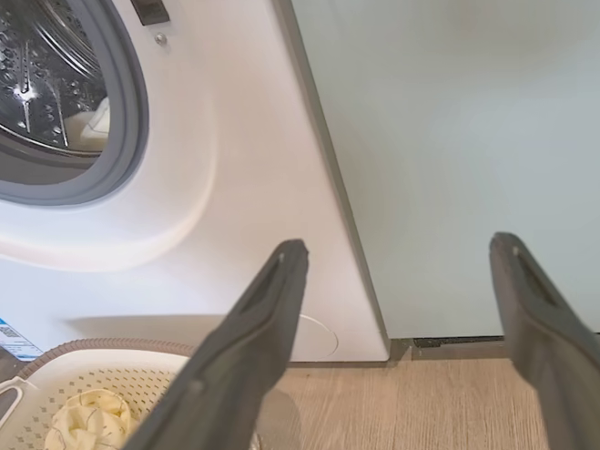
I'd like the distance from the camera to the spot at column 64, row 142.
~63.2 centimeters.
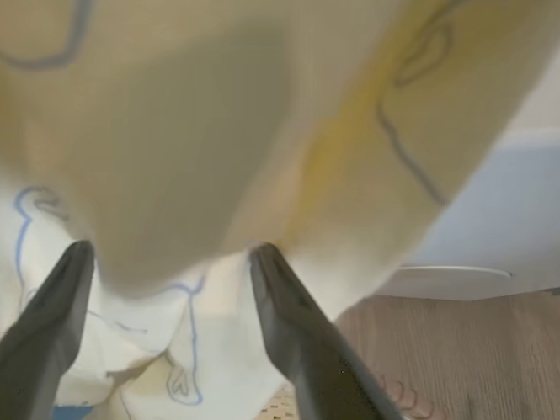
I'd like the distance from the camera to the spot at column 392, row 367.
~38.5 centimeters.
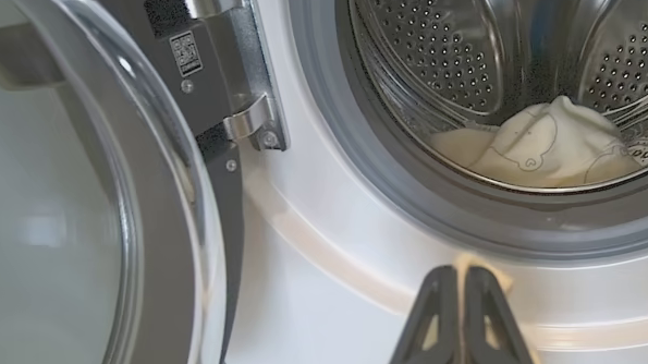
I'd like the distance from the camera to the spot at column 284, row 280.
~45.2 centimeters.
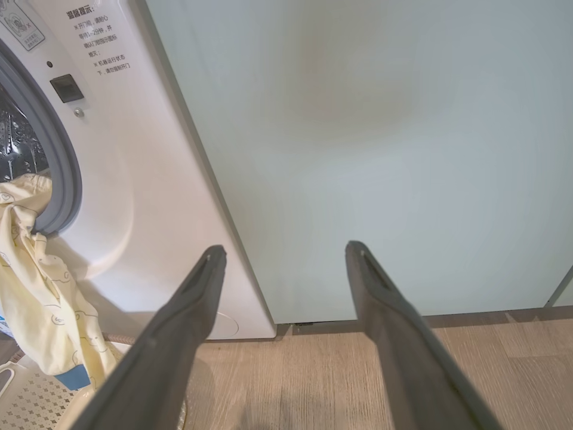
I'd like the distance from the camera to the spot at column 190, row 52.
~22.0 centimeters.
